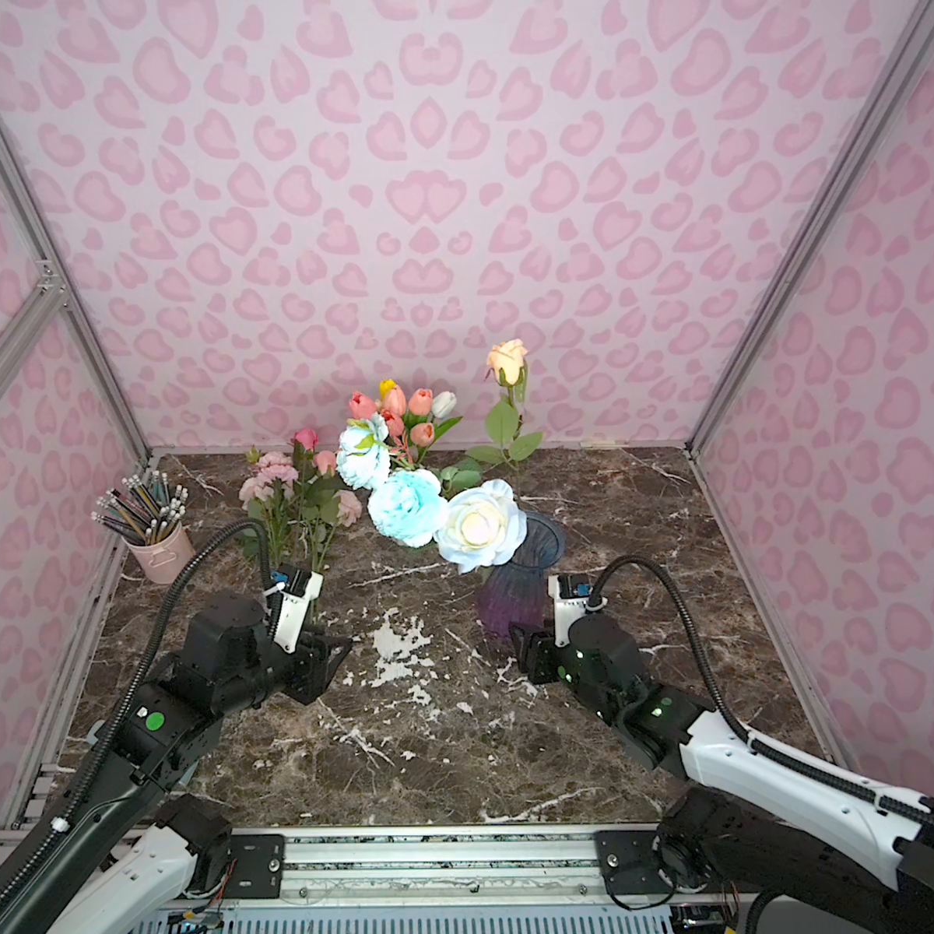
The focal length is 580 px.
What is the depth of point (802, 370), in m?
0.971
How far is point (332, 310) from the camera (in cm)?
103.3
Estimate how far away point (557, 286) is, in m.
1.002
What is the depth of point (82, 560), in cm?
106.9
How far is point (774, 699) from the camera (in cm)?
88.7
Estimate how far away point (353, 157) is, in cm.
85.5
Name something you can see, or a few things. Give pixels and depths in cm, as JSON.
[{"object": "pink carnation flower", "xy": [275, 466], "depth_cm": 106.7}, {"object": "magenta rose stem", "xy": [303, 497], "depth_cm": 110.8}, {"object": "aluminium base rail", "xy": [242, 881], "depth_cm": 74.0}, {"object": "white cream rose", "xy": [480, 528], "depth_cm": 55.3}, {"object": "teal carnation flower", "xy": [409, 503], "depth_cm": 55.4}, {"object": "pink tulip bunch", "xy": [416, 423], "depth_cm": 83.1}]
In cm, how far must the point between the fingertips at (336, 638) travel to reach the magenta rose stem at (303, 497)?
42.5
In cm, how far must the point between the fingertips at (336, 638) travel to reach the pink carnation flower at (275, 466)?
43.2
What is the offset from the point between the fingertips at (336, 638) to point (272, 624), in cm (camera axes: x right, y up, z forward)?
-7.2, 2.8, -4.7
